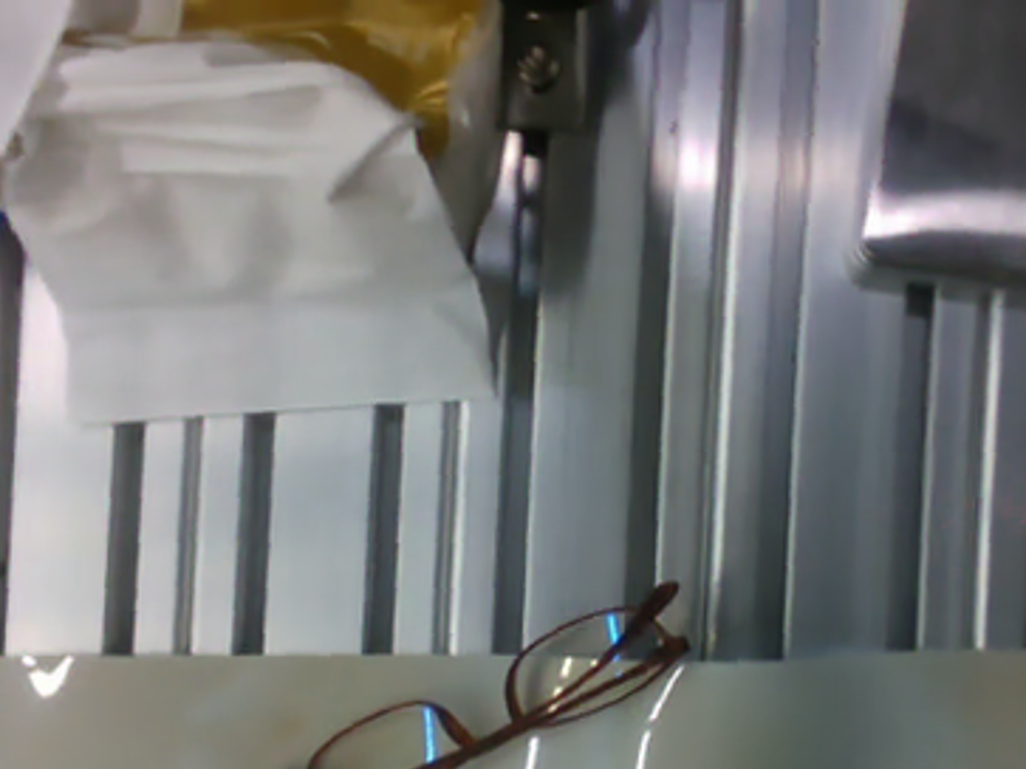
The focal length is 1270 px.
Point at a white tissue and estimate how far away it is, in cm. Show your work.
Location: (227, 210)
Endpoints: (24, 239), (444, 212)
Apparent span = √((444 - 24)² + (239 - 212)²) = 421 px
Actual span ≈ 12.3 cm
Distance = focal length × actual span / apparent span = 1270 × 12.3 / 421 = 37.1 cm
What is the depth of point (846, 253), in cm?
38.3
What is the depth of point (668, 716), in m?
0.385
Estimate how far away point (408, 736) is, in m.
0.389
